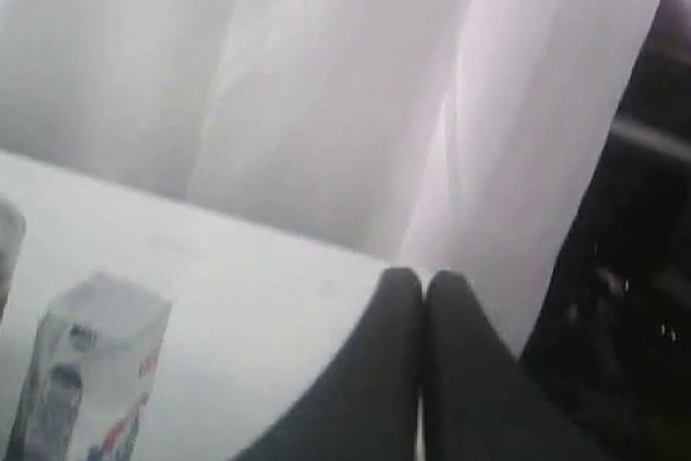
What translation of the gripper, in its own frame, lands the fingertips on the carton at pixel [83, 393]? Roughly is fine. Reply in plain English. To get to the carton: 6 inches to the left, 6 inches down and 7 inches forward.
